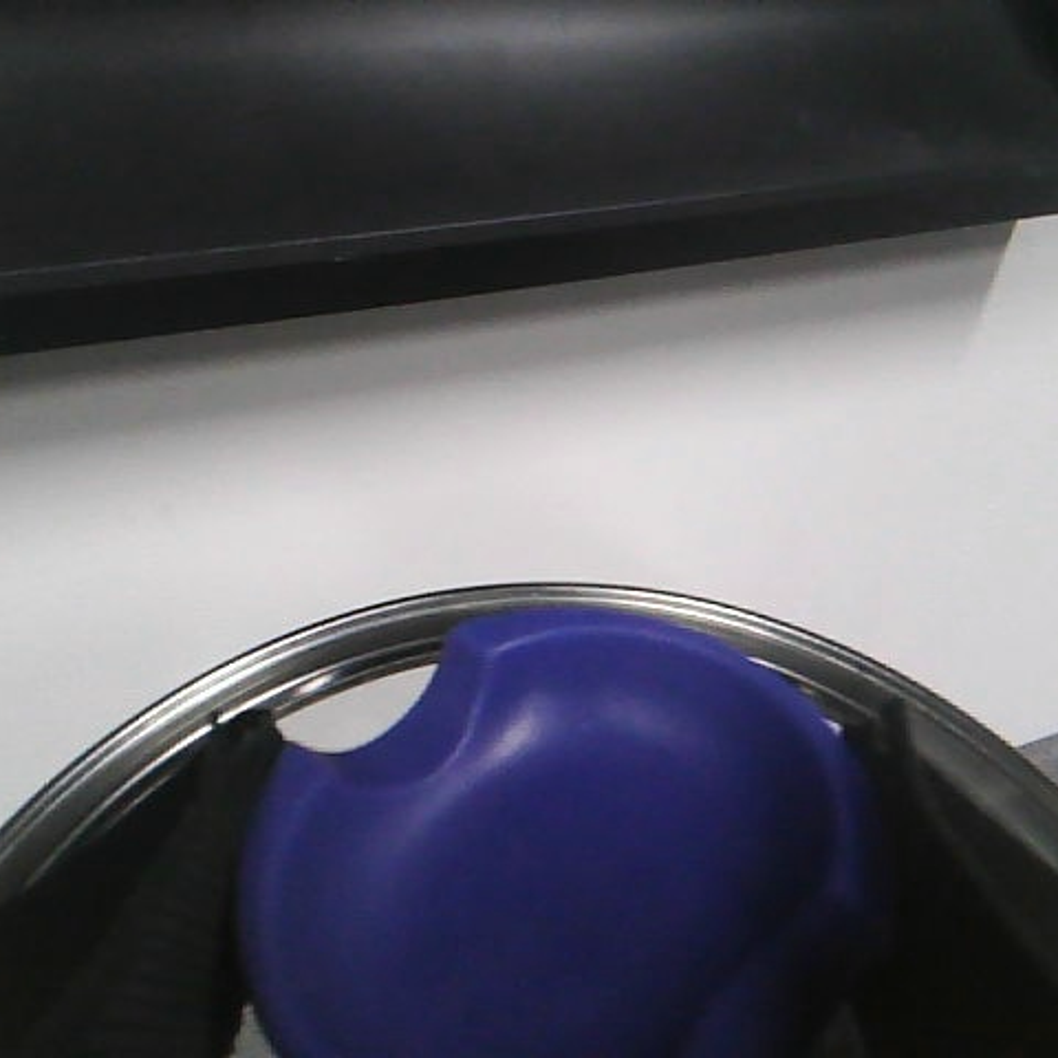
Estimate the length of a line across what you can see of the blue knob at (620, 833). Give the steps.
True size ≈ 5.3 cm
Endpoints: (250, 833), (878, 833)
Size in the image = 878 − 250 = 628 px
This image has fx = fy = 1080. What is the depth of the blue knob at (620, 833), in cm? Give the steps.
Depth = focal length × true size / size in the image = 1080 × 5.3 / 628 = 9.1 cm
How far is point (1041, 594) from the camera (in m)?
0.57
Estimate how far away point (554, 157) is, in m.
0.34
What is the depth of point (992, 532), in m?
0.54
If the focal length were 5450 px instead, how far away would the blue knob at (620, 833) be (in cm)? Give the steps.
Depth = focal length × true size / size in the image = 5450 × 5.3 / 628 = 46.0 cm
